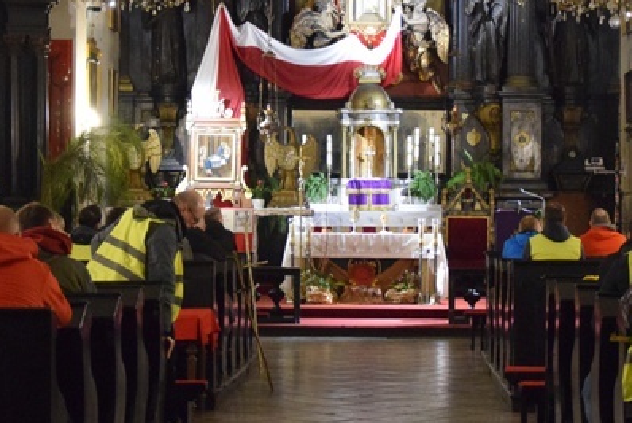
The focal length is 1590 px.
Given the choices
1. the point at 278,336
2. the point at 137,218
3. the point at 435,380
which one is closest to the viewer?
the point at 137,218

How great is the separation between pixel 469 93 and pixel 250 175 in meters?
3.61

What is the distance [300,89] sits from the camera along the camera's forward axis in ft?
77.7

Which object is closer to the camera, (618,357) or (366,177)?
(618,357)

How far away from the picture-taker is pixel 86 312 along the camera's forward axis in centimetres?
693

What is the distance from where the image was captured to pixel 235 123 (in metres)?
21.7

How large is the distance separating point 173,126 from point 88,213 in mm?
12495

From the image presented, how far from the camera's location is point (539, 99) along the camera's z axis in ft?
79.3

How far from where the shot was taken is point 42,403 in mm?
6084

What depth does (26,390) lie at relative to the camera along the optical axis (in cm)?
609

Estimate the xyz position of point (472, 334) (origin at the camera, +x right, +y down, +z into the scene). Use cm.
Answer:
(161, 126, 1631)

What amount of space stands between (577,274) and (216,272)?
2773 millimetres

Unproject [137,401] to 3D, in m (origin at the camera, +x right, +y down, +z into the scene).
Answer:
(-0.95, 1.01, 8.50)

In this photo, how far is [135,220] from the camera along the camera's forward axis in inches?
393

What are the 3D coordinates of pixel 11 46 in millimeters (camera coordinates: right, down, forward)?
(-3849, -2082, 20216)

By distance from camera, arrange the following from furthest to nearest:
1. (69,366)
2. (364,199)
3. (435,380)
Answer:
(364,199), (435,380), (69,366)

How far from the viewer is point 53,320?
613 cm

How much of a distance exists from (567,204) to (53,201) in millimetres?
8556

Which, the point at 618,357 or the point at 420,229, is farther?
the point at 420,229

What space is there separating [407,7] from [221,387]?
43.8 feet

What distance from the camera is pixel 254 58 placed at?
22.9 metres

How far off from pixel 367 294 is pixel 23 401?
1366 centimetres

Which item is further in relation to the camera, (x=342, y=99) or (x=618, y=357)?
(x=342, y=99)
